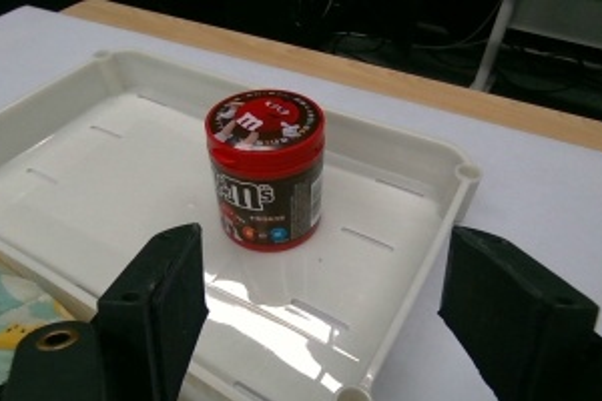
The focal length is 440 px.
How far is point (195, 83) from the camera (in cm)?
35.1
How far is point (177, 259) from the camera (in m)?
0.086
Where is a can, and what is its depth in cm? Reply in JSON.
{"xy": [263, 125], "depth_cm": 22.3}
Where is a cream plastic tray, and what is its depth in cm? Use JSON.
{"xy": [75, 175], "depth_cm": 31.8}
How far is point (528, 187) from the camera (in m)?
0.300
